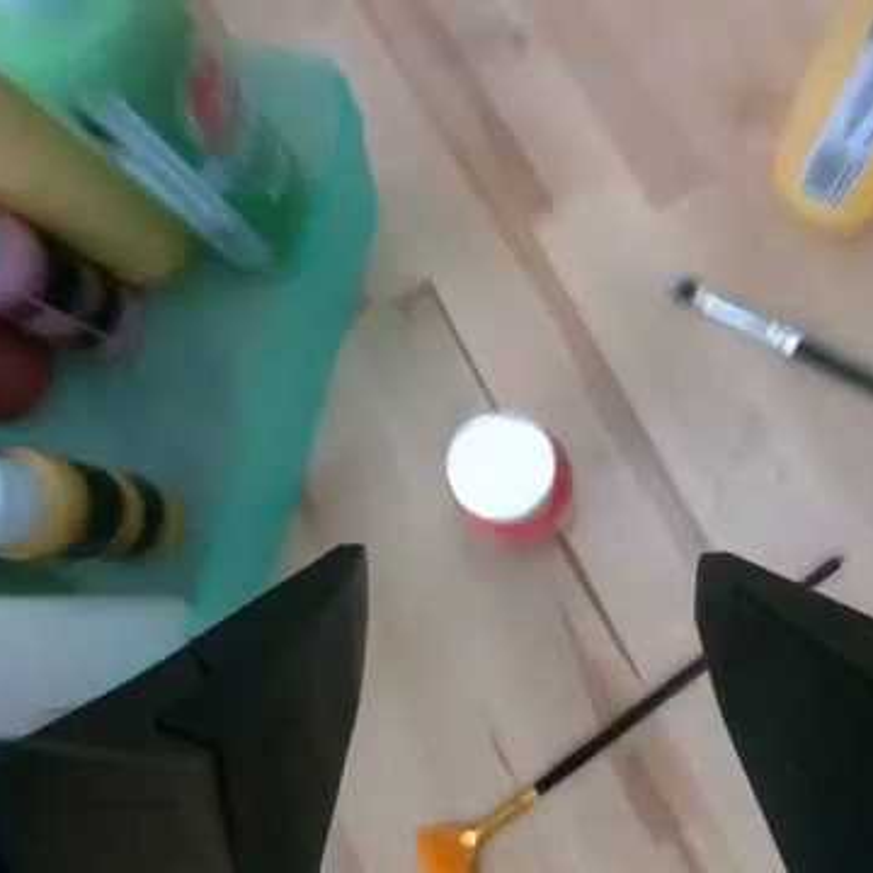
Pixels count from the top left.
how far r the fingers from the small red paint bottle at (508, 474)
Approximately 8.4 cm.
